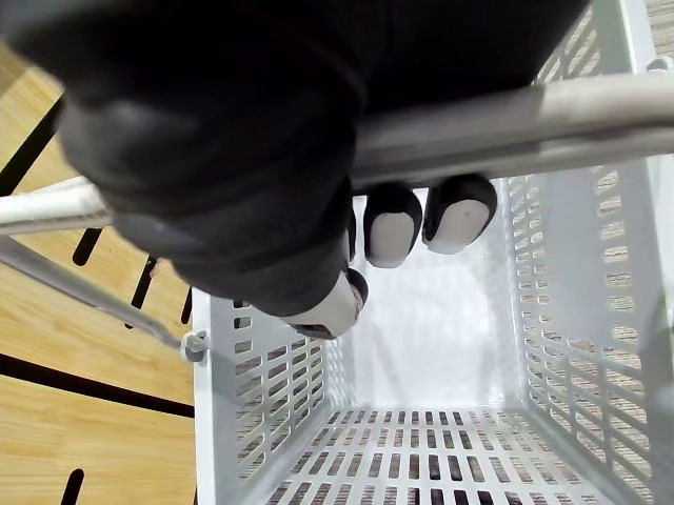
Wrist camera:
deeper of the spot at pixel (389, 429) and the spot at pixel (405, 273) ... The spot at pixel (405, 273).
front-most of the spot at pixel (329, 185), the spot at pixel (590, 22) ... The spot at pixel (329, 185).
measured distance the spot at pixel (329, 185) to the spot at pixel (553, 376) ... 0.295 metres.
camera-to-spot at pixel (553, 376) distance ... 0.261 metres.
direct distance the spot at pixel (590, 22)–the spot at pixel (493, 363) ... 0.280 metres.
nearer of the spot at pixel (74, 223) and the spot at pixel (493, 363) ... The spot at pixel (74, 223).
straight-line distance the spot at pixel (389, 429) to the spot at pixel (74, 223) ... 0.290 metres.
